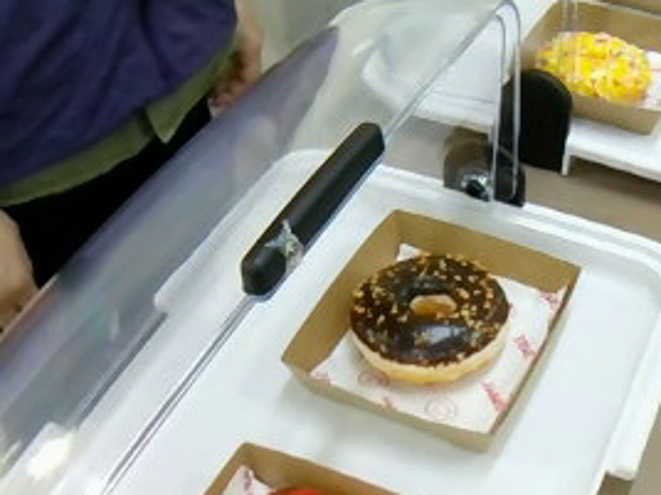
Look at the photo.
How far does point 297,294 lie from the point of view of this shot in cm? Roughly is fine.
Answer:
57 cm
Out of point 381,291 and point 546,141, which is closer in?
Answer:
point 381,291
Which would the camera see as farther away: point 563,94 or point 156,30?
Answer:
point 156,30
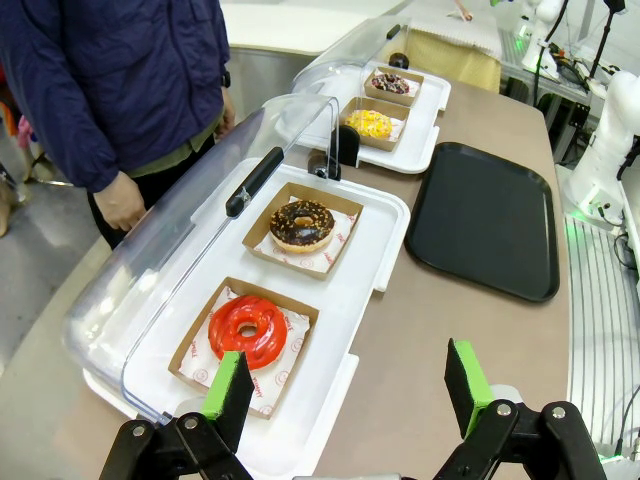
How far does point 443,25 lie from the point of view of this shot in cm? Roughly is fine.
Answer:
132 cm
Out of point 42,335 and point 501,159, which is closer in?
Answer:
point 501,159
Which would the camera see as farther away: point 325,54 or point 544,316?
Answer:
point 325,54
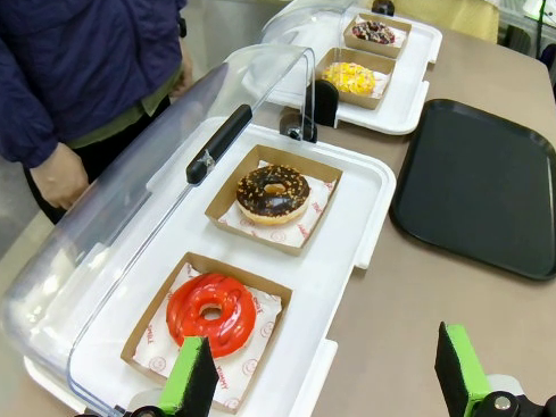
How far does point 67,299 lie from the point of view of this shot in cm? Roughly is fine.
Answer:
26 cm
Out of point 378,236 and point 221,23, which is closer in?
Answer:
point 378,236
Which would the camera see as farther away: point 386,55 or point 105,9?
Answer:
point 386,55
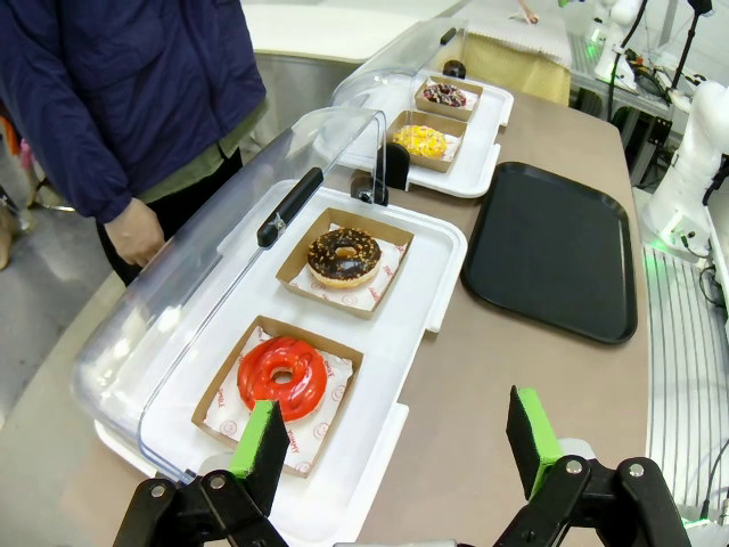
How far does point 40,233 lie from the point of view of this shot in cm? Roughly is fine.
Answer:
181 cm
Out of point 169,119 and point 157,316, which is closer in?
Answer:
point 157,316
Which would the camera see as farther away: point 582,92 or point 409,344?
Answer:
point 582,92
